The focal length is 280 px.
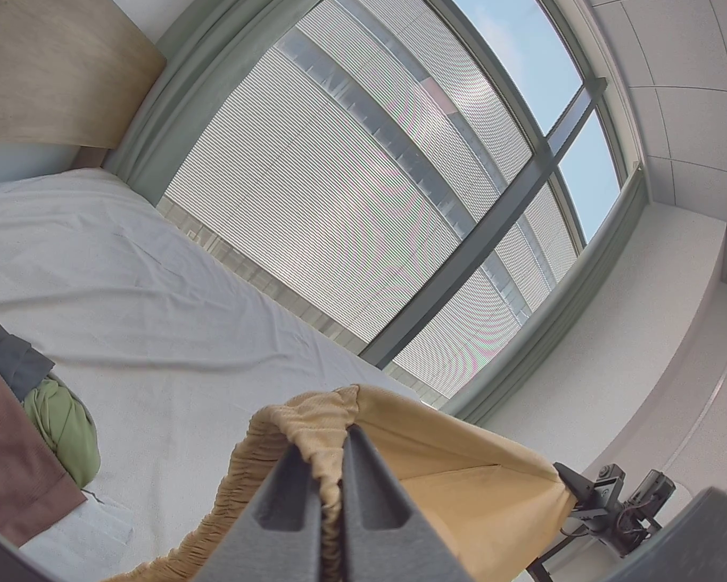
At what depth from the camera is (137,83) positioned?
0.574 metres

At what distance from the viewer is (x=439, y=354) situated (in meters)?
1.682

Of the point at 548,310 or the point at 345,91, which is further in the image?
the point at 548,310

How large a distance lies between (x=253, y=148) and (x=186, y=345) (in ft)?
2.842

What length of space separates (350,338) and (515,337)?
1.136m

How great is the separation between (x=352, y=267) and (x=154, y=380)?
107.6 cm

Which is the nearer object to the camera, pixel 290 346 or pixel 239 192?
pixel 290 346

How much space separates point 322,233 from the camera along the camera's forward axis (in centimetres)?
124.4

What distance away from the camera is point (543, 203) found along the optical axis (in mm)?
1560

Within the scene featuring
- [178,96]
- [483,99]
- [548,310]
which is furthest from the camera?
[548,310]

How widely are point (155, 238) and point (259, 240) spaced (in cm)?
48.7

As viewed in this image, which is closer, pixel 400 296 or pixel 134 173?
pixel 134 173

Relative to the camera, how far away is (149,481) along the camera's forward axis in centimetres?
25.1

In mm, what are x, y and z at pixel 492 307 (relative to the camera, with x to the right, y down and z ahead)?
(814, 107, 1682)

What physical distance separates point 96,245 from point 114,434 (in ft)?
1.525

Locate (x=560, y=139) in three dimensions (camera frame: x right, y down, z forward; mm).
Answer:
(1275, -925, 1417)

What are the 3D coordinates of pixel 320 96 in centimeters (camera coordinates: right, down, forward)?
(-16.4, -83.4, 100.6)

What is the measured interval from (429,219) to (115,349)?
1406mm

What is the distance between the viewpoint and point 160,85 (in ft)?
2.157

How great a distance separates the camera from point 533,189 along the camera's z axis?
4.672ft

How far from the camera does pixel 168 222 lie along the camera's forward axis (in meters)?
0.863

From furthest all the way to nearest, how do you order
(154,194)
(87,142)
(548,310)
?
(548,310), (154,194), (87,142)

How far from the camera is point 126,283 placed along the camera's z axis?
470 mm
